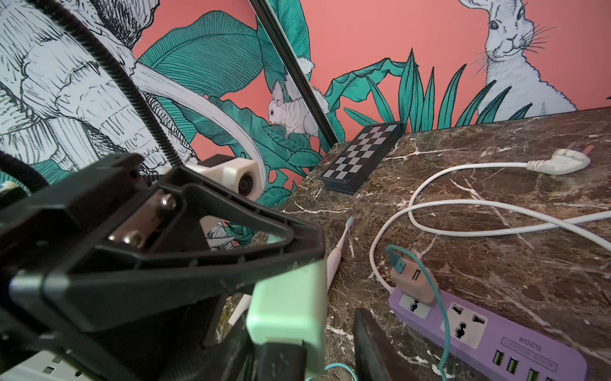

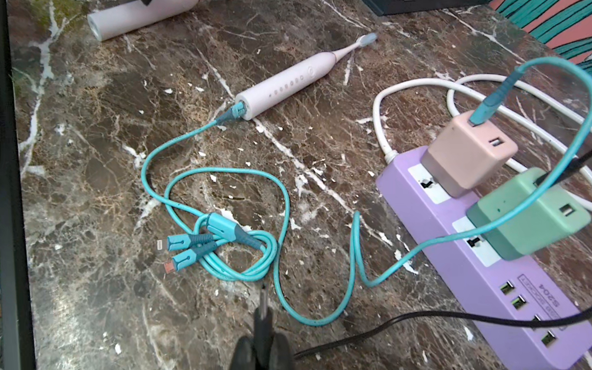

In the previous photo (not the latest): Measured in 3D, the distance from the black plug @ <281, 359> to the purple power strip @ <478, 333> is 25 cm.
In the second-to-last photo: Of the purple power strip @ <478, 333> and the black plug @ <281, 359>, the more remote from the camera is the purple power strip.
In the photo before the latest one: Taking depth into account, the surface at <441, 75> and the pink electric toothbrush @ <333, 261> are 44 cm apart.
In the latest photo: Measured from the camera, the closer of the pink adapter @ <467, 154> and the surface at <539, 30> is the pink adapter @ <467, 154>.
